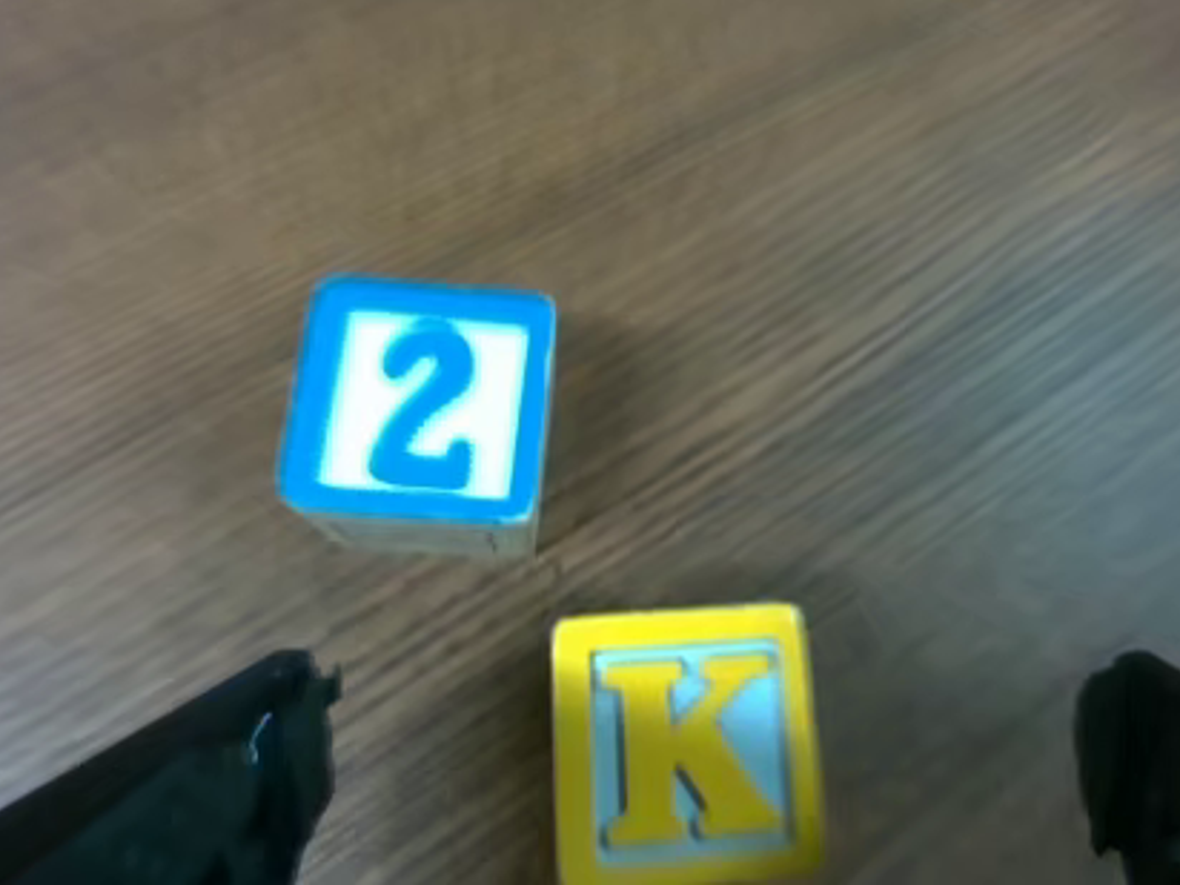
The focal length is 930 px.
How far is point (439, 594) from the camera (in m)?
0.133
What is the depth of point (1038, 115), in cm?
18.1
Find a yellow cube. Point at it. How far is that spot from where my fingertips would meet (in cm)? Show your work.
Where the fingertips would meet: pixel (714, 700), depth ≈ 9.5 cm
Yellow cube: pixel (680, 697), depth ≈ 10.6 cm
Forward = object depth - fingertip depth = 10.6 - 9.5 = 1.1 cm
Right of the fingertips ≈ -0.4 cm
Down from the fingertips ≈ 0.3 cm
Distance = √(forward² + right² + down²) = √(1.1² + (-0.4)² + 0.3²) = 1.2 cm
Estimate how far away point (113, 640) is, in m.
0.124
